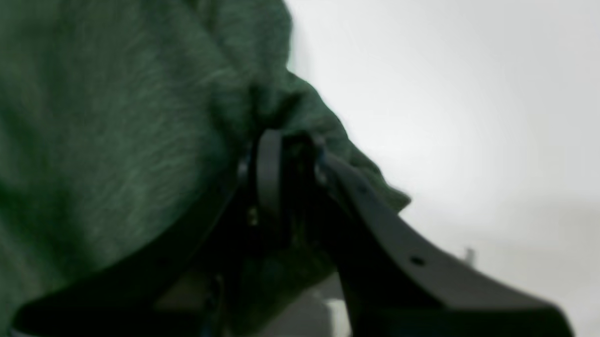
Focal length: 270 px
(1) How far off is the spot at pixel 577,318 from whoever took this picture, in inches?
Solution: I'd say 4.4 inches.
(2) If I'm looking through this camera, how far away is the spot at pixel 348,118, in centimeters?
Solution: Looks like 10.6 centimeters.
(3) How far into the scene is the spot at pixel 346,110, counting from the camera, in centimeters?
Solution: The depth is 10.6 centimeters.
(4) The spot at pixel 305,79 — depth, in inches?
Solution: About 4.1 inches.
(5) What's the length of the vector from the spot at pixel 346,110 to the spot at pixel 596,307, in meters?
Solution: ~0.133 meters
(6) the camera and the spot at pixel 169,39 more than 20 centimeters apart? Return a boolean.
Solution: false
